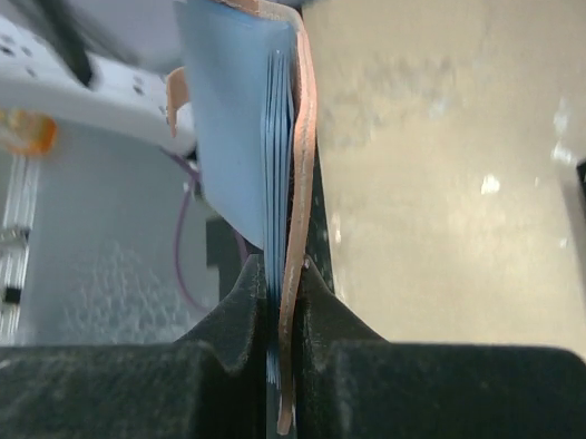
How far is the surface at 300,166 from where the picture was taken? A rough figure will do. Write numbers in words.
Ninety-nine millimetres.
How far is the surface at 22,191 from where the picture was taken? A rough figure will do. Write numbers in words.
Seven hundred ninety-seven millimetres.
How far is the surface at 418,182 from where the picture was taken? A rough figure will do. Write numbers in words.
Four hundred eighty-one millimetres.
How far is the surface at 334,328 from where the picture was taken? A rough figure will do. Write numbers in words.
Eighty-four millimetres.
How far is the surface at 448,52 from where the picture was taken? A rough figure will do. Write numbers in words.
Five hundred nine millimetres.
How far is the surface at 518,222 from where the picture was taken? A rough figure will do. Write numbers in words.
Four hundred twenty-four millimetres.
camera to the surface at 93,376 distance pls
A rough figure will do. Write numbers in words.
Thirty-three millimetres.
